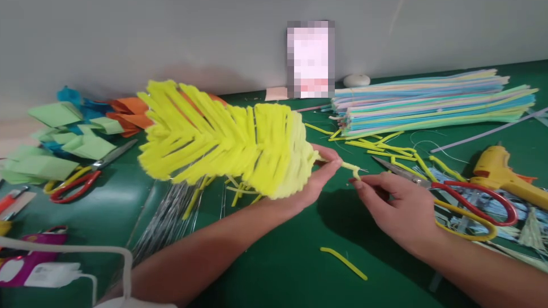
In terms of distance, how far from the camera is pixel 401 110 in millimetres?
307

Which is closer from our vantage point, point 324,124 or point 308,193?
point 308,193

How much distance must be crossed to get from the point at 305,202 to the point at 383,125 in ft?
0.798

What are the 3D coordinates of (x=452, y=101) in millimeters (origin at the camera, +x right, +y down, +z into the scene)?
(314, -121, 295)

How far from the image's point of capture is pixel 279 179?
0.600ft

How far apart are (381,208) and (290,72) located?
1.253ft

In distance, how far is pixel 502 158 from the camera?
0.767 feet

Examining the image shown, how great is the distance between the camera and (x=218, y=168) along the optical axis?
16.5cm

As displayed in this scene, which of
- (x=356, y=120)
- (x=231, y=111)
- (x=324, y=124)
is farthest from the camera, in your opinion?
(x=324, y=124)

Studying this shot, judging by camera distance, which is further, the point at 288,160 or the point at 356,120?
the point at 356,120

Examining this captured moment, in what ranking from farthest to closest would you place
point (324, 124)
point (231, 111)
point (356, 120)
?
point (324, 124)
point (356, 120)
point (231, 111)

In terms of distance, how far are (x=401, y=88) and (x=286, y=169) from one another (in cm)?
33.4

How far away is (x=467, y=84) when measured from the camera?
0.313 m

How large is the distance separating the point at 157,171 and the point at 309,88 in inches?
17.85

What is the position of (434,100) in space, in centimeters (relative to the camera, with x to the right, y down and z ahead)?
(28.4, -12.3, 30.2)

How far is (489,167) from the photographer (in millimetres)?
230

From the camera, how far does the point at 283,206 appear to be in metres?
0.206

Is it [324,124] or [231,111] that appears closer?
[231,111]

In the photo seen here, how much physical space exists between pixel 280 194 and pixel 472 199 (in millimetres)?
288

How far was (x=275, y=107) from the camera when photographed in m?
0.206

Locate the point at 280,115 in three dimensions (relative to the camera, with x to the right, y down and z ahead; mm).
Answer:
(10, -55, 206)

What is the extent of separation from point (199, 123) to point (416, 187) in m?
0.233

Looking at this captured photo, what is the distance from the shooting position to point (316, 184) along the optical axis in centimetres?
20.0
